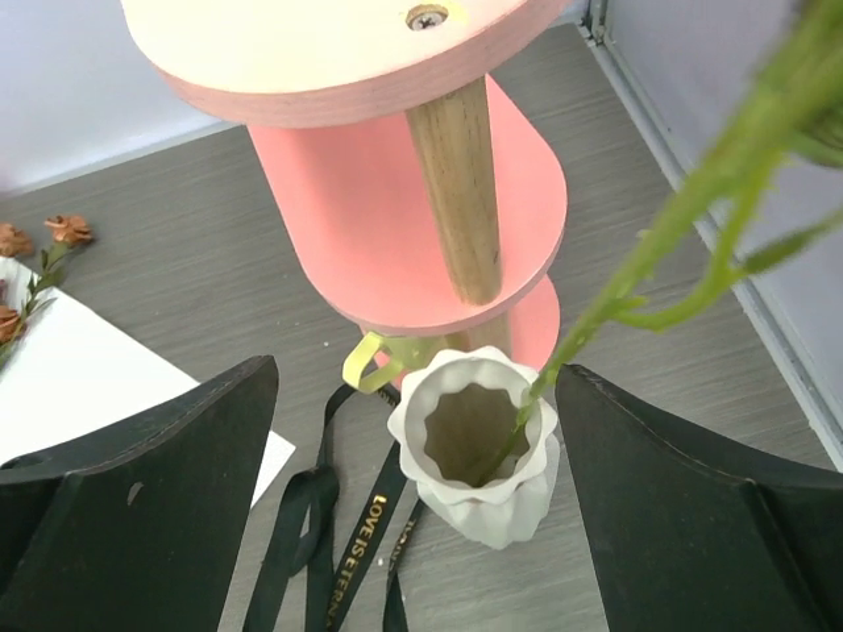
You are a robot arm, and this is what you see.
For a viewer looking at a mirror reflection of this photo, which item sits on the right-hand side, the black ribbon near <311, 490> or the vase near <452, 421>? The black ribbon
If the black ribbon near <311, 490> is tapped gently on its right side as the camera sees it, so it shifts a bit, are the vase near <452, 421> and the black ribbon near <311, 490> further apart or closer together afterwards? Further apart
